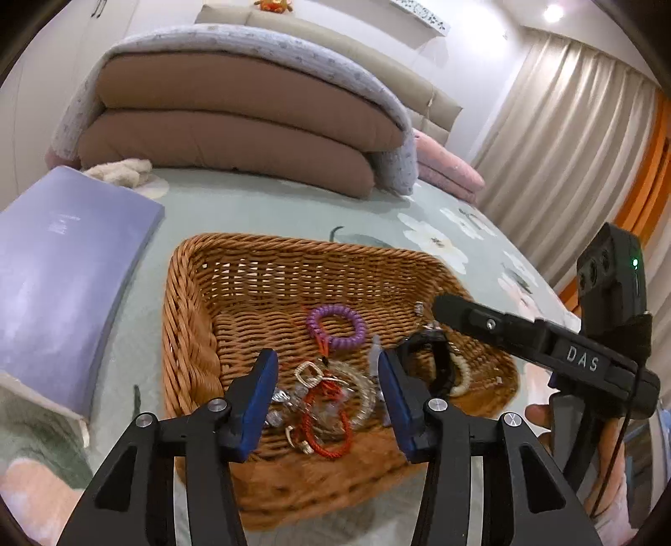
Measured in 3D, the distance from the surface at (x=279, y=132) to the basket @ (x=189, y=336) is 41.6 centimeters.
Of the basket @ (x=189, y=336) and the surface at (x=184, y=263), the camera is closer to the basket @ (x=189, y=336).
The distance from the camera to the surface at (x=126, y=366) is 14.0 centimeters.
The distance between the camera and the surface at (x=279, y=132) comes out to 40.5 centimeters.
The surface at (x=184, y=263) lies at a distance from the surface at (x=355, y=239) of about 29.4 centimeters.
